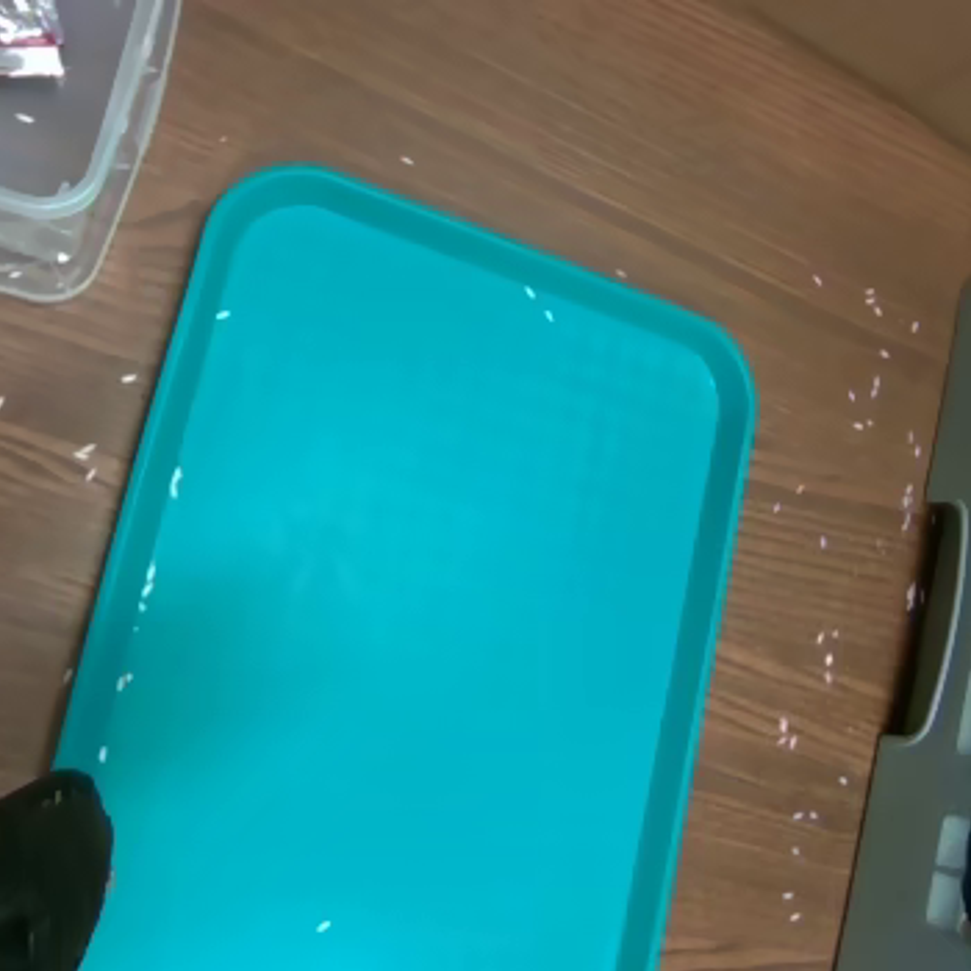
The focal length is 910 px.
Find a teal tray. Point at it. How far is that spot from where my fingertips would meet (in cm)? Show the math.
Where the fingertips would meet: pixel (532, 820), depth ≈ 9.5 cm
Teal tray: pixel (411, 600), depth ≈ 43.6 cm
Ahead = object depth - fingertip depth = 43.6 - 9.5 = 34.1 cm
Right of the fingertips ≈ -6.2 cm
Down from the fingertips ≈ 1.4 cm
Total distance = sqrt(ahead^2 + right^2 + down^2) = sqrt(34.1^2 + (-6.2)^2 + 1.4^2) = 34.7 cm
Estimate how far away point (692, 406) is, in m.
0.509
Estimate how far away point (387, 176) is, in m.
0.444
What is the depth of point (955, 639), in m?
0.538
